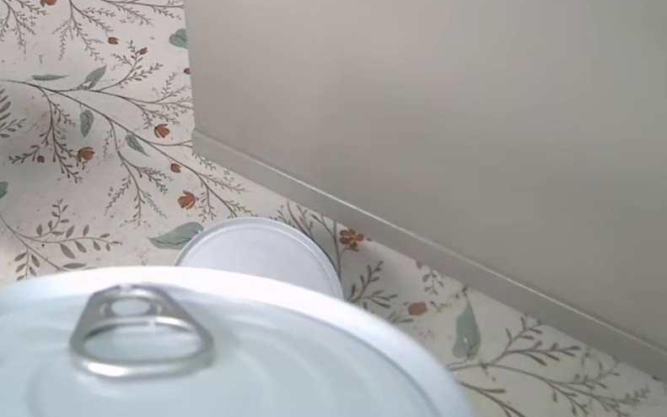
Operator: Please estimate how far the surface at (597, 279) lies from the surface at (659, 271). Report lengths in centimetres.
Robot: 2.4
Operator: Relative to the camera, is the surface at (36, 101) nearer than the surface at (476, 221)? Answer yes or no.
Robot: no
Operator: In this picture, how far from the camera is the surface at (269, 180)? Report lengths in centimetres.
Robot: 34.3
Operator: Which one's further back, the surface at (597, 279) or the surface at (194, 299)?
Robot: surface at (597, 279)
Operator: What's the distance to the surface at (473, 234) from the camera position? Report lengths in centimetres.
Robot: 30.8
